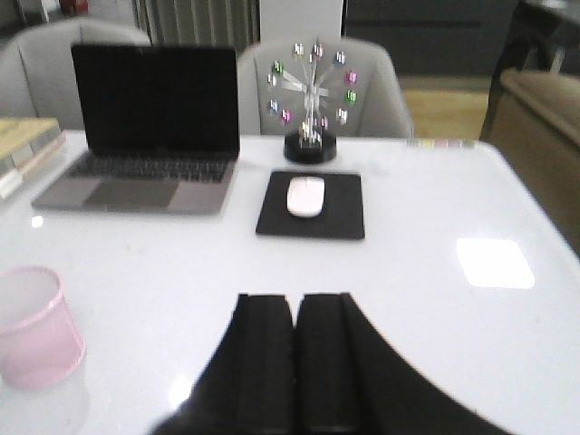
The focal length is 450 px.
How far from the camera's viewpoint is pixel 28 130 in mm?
809

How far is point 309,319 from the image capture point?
0.351 ft

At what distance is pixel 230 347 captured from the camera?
9.3 cm

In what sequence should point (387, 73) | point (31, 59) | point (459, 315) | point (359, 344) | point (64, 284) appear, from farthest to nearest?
1. point (31, 59)
2. point (387, 73)
3. point (64, 284)
4. point (459, 315)
5. point (359, 344)

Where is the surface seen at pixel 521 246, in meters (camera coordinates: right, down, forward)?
(0.331, 0.056, 0.636)

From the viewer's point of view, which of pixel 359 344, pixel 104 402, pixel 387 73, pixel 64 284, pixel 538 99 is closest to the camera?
pixel 359 344

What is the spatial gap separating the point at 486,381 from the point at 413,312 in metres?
0.11

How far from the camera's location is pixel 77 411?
0.44 meters

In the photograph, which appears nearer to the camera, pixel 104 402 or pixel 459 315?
pixel 104 402

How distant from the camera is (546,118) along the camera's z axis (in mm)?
1335

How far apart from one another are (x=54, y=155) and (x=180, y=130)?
0.25m

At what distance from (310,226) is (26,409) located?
0.41m

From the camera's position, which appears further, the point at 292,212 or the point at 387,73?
the point at 387,73

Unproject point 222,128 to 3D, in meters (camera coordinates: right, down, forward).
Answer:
(-0.122, -0.148, 0.840)

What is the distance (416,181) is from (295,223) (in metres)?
0.25

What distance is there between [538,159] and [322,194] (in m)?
0.96

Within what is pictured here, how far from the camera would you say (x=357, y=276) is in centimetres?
58.8

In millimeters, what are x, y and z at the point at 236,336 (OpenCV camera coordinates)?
(-11, 28, 97)

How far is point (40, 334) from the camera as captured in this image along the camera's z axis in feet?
1.38

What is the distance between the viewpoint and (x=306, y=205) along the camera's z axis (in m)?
0.69

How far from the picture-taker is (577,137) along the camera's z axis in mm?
1190

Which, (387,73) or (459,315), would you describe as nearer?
(459,315)

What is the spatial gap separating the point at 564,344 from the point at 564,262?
6.00 inches
